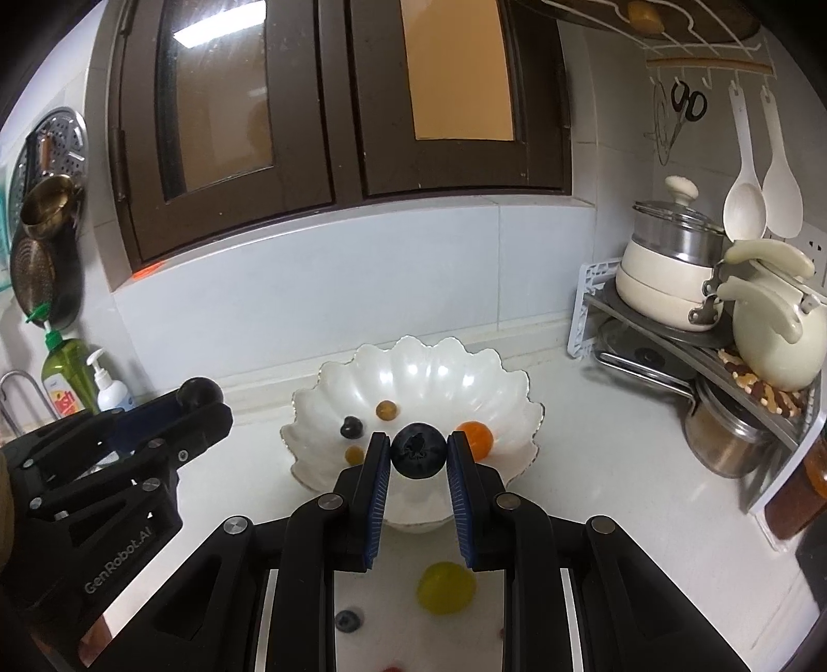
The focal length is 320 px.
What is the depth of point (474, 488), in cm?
8.5
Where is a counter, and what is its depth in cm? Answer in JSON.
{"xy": [594, 465], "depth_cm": 32.2}
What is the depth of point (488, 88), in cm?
36.7
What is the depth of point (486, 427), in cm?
34.4
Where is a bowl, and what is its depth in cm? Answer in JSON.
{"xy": [413, 372], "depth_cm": 44.9}
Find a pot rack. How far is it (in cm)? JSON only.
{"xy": [661, 341], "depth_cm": 30.6}
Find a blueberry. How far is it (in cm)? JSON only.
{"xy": [418, 449], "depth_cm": 11.7}
